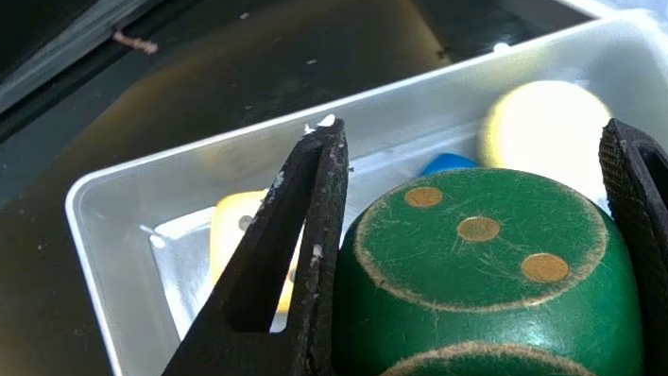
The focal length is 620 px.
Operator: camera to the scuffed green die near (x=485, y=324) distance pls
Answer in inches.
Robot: It's roughly 3.0 inches from the lens.
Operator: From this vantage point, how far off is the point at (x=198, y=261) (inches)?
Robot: It's roughly 12.5 inches from the lens.
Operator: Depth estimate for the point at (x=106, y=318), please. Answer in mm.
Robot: Roughly 256 millimetres.
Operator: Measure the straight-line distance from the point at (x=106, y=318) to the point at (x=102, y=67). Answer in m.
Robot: Straight line: 0.150 metres.
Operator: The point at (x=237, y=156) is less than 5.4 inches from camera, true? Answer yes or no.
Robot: no
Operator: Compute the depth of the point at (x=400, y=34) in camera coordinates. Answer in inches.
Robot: The camera is 14.1 inches from the point at (x=400, y=34).
